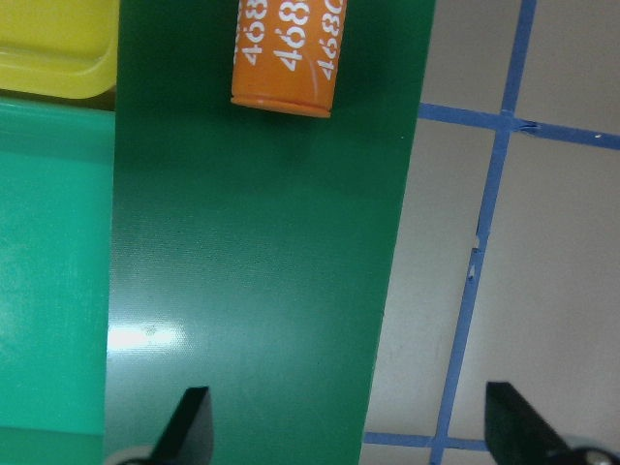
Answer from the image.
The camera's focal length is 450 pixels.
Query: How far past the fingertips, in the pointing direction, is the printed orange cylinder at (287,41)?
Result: The remaining forward travel before the fingers are even with the printed orange cylinder at (287,41) is 3.2 cm.
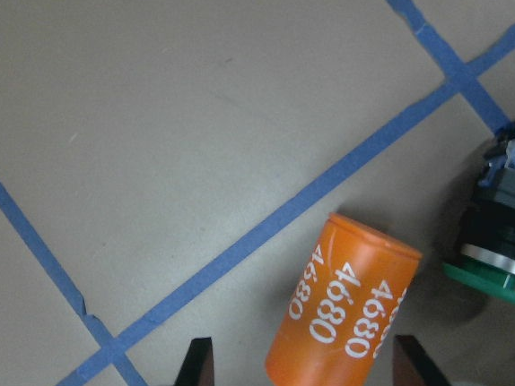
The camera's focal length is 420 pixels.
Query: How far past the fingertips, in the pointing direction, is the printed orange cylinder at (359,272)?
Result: The remaining forward travel before the fingers are even with the printed orange cylinder at (359,272) is 1.7 cm.
